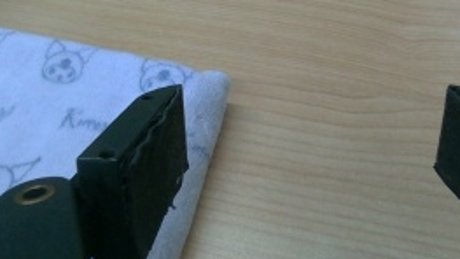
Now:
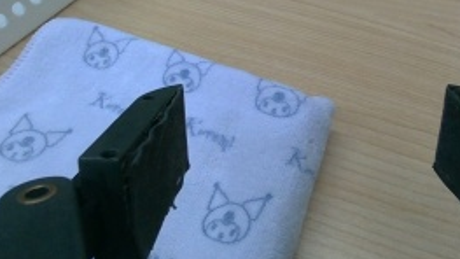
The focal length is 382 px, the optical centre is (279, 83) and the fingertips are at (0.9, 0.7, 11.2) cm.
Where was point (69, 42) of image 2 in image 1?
out of view
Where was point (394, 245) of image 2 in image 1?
[295, 212]
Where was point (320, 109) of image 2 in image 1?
[210, 82]
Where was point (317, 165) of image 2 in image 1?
[209, 141]
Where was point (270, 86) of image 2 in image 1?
[155, 65]
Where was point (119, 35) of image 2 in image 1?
out of view
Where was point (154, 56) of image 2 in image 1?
[32, 49]
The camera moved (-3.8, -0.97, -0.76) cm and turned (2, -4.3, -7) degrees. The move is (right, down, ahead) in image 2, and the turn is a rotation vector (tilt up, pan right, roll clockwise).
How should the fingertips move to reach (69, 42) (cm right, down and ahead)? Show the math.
Same point in image 1: out of view, so can't triangulate
Depth ≈ 20.9 cm
Right of the camera = (x - centre x) × depth / focal length = (69 - 279) × 20.9 / 382 = -11.5 cm
Down from the camera = (y - centre y) × depth / focal length = (42 - 83) × 20.9 / 382 = -2.2 cm
From the fingertips = (right, down, depth) - fingertips = (-11.5, -2.2, 20.9) - (0.9, 0.7, 11.2) = (-12.4, -2.9, 9.7) cm
Between the fingers? no
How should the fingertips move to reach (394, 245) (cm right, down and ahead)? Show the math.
Same point in image 1: (295, 212)
Lens distortion: small
Without the rotation = (295, 212) rotated by (-2, 4.3, 7) degrees = (307, 230)
Shift in x = 307 - 394 = -87 px
Pixels from centre = 307 - 279 = 28 px
Depth = (focal length × move right - pixels from centre × move ahead) / shift = (382 × (-3.8) - 28 × (-0.76)) / (-87) = (-1451.6 - (-21.28)) / (-87) = -1430.32 / (-87) = 16.4 cm
Right of the camera = (x - centre x) × depth / focal length = (394 - 279) × 16.4 / 382 = 4.9 cm
Down from the camera = (y - centre y) × depth / focal length = (245 - 83) × 16.4 / 382 = 7.0 cm
From the fingertips = (right, down, depth) - fingertips = (4.9, 7.0, 16.4) - (0.9, 0.7, 11.2) = (4.0, 6.3, 5.2) cm
Between the fingers? no
